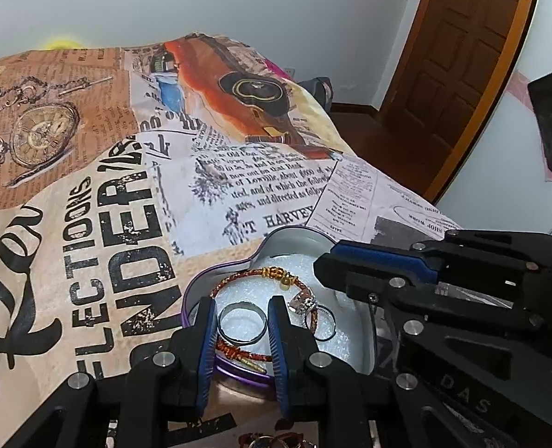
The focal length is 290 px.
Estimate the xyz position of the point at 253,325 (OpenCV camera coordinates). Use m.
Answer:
(-0.011, 0.050, 0.135)

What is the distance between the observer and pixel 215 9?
1.03 metres

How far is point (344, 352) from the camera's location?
130 mm

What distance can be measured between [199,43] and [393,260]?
0.68 metres

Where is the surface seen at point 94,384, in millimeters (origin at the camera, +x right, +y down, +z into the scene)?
(-49, 45, 58)

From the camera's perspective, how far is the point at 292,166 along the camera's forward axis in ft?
0.85

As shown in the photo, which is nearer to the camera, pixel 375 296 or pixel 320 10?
pixel 375 296

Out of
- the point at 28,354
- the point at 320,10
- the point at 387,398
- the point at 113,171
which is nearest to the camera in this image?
the point at 387,398

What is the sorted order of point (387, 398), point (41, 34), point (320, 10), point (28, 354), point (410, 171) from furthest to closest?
point (410, 171) → point (320, 10) → point (41, 34) → point (28, 354) → point (387, 398)

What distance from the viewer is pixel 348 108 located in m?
1.97

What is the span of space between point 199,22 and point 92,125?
108.5 centimetres

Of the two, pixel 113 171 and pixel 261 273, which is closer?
pixel 261 273

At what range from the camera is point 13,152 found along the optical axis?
11.04 inches

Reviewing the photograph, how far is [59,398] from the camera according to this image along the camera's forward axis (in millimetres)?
47

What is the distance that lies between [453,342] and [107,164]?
262mm

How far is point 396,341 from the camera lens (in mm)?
81

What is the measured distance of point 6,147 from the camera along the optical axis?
27.3cm

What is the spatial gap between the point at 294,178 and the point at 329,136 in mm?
352

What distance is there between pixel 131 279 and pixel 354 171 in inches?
9.20

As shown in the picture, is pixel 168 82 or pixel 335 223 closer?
pixel 335 223

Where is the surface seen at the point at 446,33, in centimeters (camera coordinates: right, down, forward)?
(112.4, -120.3, 126.0)

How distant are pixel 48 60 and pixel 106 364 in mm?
626

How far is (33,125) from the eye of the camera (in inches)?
12.16
